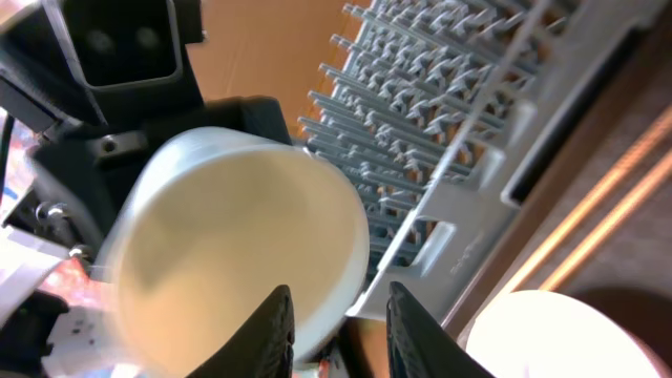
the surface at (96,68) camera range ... 13.8 cm
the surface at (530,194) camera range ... 28.0 cm
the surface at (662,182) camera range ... 21.3 cm
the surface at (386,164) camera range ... 49.3 cm
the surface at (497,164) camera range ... 26.4 cm
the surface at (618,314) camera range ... 21.7 cm
